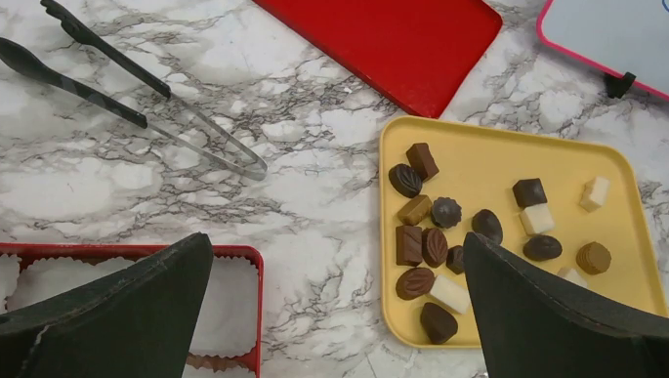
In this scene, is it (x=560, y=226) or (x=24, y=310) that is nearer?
(x=24, y=310)

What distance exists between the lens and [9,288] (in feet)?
0.973

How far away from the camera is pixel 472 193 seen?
16.60 inches

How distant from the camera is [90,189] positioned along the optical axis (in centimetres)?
35.0

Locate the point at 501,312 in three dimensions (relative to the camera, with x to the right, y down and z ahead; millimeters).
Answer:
(44, 33, 109)

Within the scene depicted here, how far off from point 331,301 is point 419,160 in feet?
0.508

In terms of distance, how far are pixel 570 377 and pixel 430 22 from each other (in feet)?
1.574

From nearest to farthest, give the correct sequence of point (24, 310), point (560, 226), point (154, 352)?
1. point (24, 310)
2. point (154, 352)
3. point (560, 226)

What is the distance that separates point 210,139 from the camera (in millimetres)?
387

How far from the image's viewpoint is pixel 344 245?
378 millimetres

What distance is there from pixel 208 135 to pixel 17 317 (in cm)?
32.1

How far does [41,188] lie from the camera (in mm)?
343

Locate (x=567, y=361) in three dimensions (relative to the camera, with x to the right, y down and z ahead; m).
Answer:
(0.043, 0.032, 0.076)

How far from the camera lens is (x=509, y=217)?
42.2 cm

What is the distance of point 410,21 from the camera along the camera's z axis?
485 millimetres

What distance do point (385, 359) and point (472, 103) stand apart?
0.945 ft

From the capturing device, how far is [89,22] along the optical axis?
0.401 metres

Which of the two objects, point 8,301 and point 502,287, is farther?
point 8,301

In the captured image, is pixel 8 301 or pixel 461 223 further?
pixel 461 223

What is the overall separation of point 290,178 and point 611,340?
0.339m

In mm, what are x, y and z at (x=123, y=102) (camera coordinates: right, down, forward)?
(-186, -77, 382)

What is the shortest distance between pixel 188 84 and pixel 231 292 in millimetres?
198

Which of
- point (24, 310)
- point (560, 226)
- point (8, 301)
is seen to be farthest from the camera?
point (560, 226)
